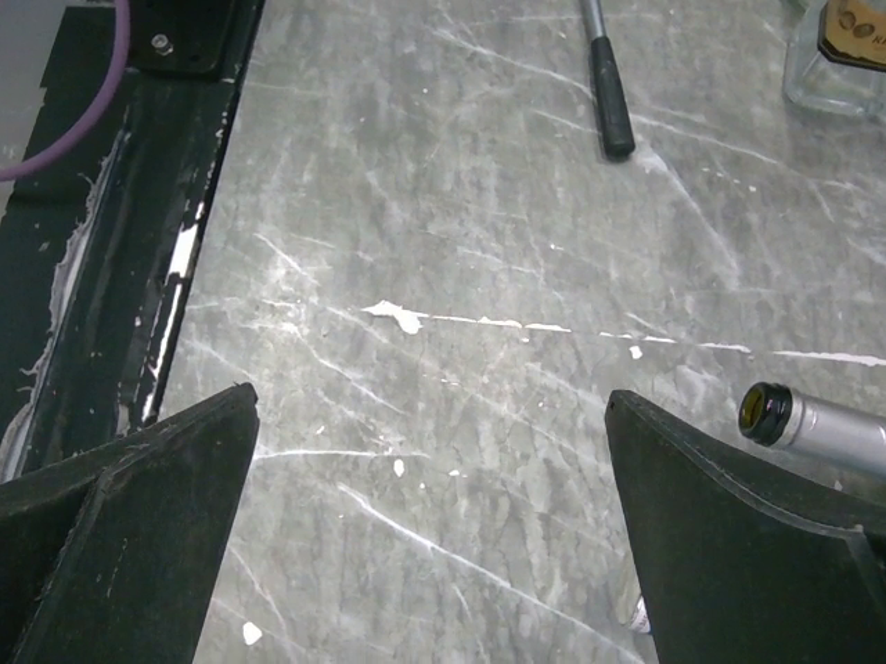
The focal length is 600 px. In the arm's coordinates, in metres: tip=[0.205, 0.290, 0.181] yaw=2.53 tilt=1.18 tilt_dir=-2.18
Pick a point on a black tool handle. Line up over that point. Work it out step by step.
Black tool handle: at (605, 75)
Spot straight below the gripper: (444, 467)
Offset right in the picture ≈ 0.100 m
Offset up in the picture ≈ 0.236 m
Picture right, in the arm's axes = (cos(yaw), sin(yaw)) = (cos(2.53), sin(2.53)) = (-0.819, 0.574)
Picture up, in the arm's axes = (-sin(yaw), cos(yaw)) = (-0.574, -0.819)
Move = offset right × picture right + offset up × picture up = 0.100 × (-0.819, 0.574) + 0.236 × (-0.574, -0.819) = (-0.217, -0.136) m
Goal = tip + move = (0.205, 0.290) + (-0.217, -0.136) = (-0.012, 0.154) m
Distance to move = √((-0.217)² + (-0.136)²) = 0.256 m
Lined up before the move (within 0.02 m)? 0.256 ≥ 0.02, so no
